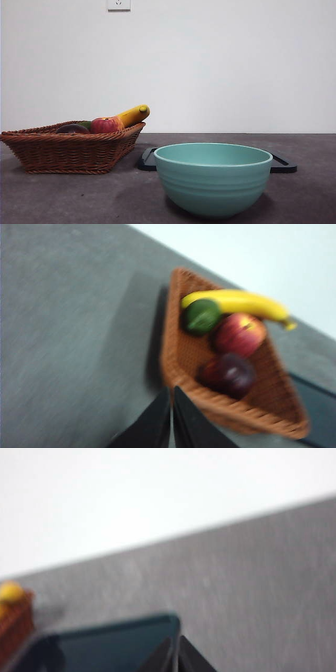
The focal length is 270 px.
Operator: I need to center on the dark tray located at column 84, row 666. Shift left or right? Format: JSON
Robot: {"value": "left"}
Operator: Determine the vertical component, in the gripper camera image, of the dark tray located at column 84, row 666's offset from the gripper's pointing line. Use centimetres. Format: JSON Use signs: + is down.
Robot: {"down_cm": 18.1}
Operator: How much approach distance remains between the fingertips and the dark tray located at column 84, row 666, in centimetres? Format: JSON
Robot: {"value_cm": 21.1}
